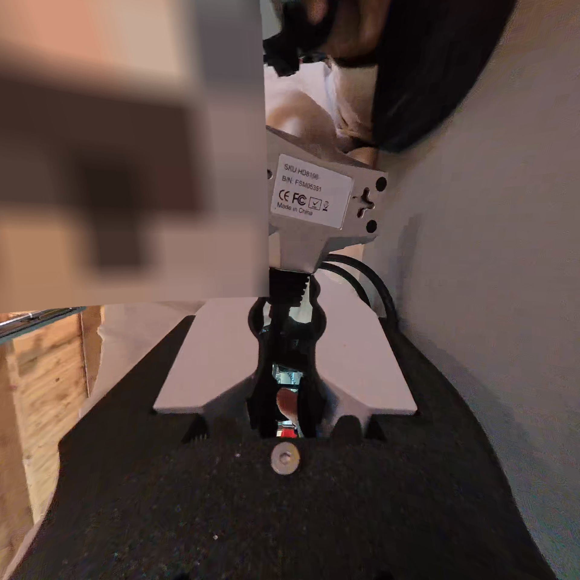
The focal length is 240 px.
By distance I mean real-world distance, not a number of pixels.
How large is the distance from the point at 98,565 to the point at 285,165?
0.118m

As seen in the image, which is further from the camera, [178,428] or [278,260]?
[278,260]

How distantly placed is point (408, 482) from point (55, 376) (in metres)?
4.430

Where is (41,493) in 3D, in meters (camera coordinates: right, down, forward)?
(-2.950, 2.415, 2.892)

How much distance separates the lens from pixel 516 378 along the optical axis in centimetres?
9.3

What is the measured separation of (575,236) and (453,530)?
0.305 ft

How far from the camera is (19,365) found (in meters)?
2.608

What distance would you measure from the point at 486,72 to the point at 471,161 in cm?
4.1

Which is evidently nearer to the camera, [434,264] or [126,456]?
[126,456]

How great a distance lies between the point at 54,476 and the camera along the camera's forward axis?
10.503ft

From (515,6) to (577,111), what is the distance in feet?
0.218

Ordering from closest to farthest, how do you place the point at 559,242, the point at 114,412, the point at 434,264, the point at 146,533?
the point at 146,533 < the point at 114,412 < the point at 559,242 < the point at 434,264

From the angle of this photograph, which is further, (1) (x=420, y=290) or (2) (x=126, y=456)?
(1) (x=420, y=290)

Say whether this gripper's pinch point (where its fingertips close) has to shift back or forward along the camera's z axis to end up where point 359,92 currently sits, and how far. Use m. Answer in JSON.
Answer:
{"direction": "forward", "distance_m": 0.115}

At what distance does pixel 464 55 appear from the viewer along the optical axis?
0.115m

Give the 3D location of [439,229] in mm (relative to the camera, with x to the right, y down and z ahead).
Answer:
(88, -35, 143)

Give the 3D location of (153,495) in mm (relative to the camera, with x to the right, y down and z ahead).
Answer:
(-25, 38, 45)

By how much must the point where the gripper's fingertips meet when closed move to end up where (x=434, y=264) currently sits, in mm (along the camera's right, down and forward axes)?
(88, -7, 0)

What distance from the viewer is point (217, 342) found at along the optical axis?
8.2 centimetres

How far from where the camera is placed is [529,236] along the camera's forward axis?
0.301ft

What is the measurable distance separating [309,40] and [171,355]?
8.50 inches

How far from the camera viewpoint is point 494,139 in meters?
0.111

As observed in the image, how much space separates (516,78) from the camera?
0.336 ft

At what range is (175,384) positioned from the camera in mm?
69

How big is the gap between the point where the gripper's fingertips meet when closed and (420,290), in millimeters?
87

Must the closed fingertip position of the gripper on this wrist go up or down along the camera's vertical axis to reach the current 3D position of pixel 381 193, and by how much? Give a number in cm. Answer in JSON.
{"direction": "up", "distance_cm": 4.1}

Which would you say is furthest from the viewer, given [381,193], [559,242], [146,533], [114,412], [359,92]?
[359,92]
